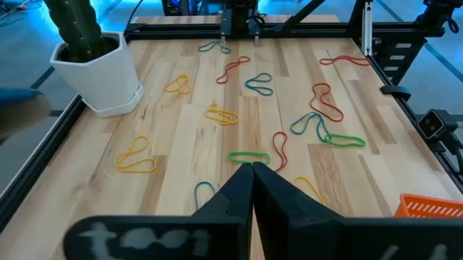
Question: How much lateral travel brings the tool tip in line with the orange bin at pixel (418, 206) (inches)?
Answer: 9.6 in to the right

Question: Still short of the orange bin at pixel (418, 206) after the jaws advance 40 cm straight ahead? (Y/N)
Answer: N

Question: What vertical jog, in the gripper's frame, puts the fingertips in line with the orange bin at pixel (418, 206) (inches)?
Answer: 5.8 in down

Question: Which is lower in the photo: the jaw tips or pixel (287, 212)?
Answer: pixel (287, 212)

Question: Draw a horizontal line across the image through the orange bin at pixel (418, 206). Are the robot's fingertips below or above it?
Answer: above

